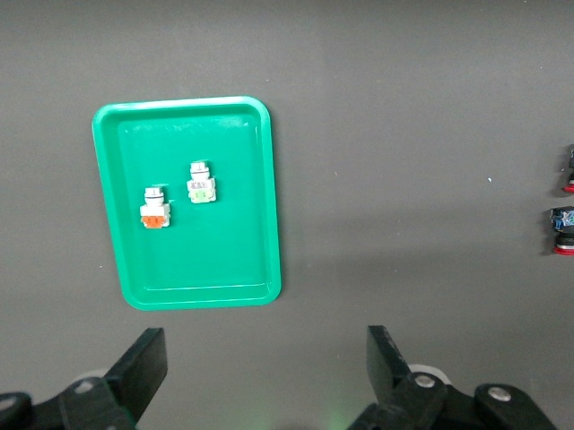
In this image, the depth of pixel 153,30 is roughly 50.4cm.
The camera sees pixel 412,382 at a depth of 10.7cm.
From where the picture was taken, pixel 95,26 is about 50.3cm away.
